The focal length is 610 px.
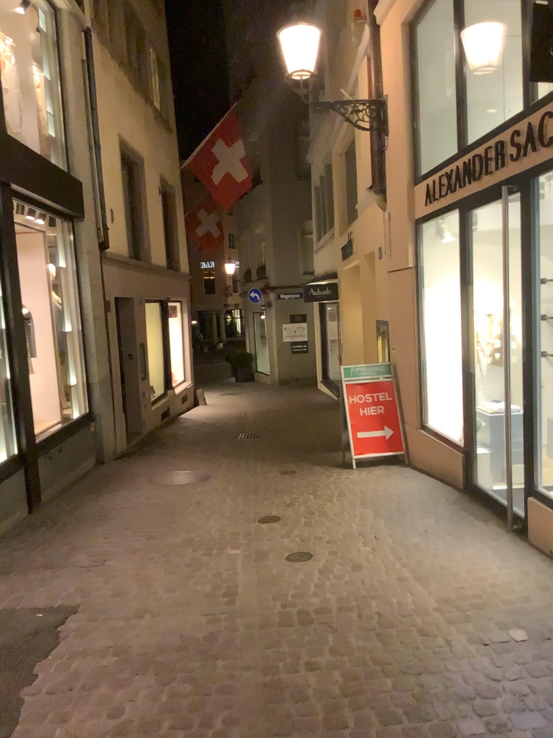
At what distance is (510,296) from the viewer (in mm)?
4172

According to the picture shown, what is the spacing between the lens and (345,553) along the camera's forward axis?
423 cm

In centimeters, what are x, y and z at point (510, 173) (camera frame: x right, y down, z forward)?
(162, -129, 422)

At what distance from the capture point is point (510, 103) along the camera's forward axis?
13.9 ft

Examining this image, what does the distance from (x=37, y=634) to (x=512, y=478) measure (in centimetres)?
316

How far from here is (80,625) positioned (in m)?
3.33

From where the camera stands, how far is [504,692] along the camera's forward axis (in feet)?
8.38

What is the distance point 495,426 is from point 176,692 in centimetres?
287

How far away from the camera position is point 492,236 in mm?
4352

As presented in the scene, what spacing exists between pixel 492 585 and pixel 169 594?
1910 millimetres

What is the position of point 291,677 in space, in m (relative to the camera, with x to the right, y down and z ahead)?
(0.07, 1.43, 2.77)

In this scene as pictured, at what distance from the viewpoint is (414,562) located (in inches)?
157

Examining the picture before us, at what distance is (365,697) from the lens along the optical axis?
101 inches

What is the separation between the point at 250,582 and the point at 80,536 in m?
1.74

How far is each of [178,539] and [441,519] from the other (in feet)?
6.65

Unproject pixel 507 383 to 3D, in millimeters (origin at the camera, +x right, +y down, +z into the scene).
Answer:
(1619, 157, 4277)

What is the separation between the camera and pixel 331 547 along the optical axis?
4.37 m
